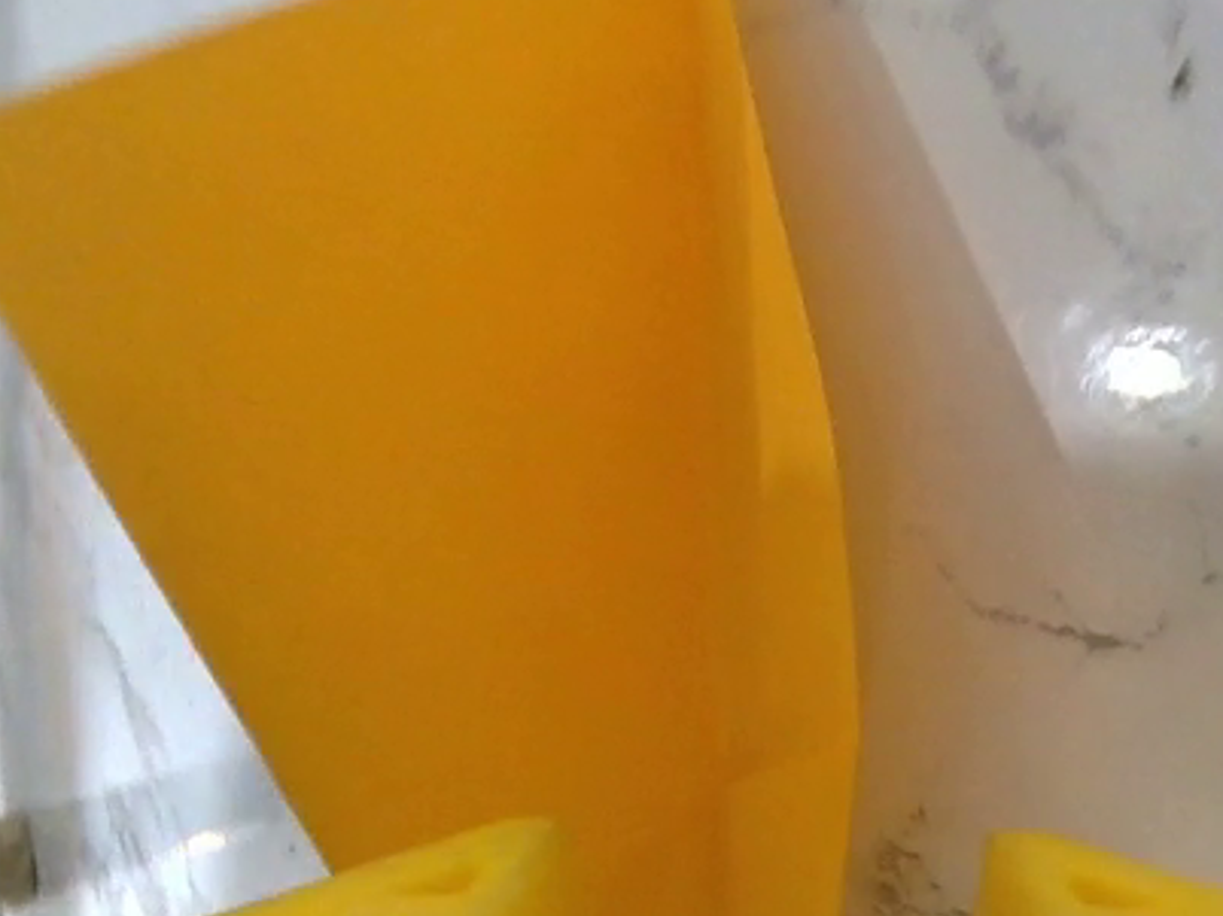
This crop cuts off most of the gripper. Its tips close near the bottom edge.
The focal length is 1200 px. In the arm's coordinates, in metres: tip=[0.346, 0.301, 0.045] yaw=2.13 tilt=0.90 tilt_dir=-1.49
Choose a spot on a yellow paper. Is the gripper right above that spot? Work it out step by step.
Yellow paper: at (397, 293)
Spot straight below the gripper: (1036, 785)
Error right in the picture ≈ -0.057 m
Error up in the picture ≈ 0.048 m
Picture right, in the arm's axes = (cos(yaw), sin(yaw)) = (cos(2.13), sin(2.13)) = (-0.531, 0.848)
Picture up, in the arm's axes = (-sin(yaw), cos(yaw)) = (-0.848, -0.531)
Move = error right × picture right + error up × picture up = -0.057 × (-0.531, 0.848) + 0.048 × (-0.848, -0.531) = (-0.010, -0.074) m
Goal = tip + move = (0.346, 0.301) + (-0.010, -0.074) = (0.336, 0.227) m
Length of the move = √((-0.010)² + (-0.074)²) = 0.075 m
Lined up (within 0.02 m)? 0.075 ≥ 0.02, so no
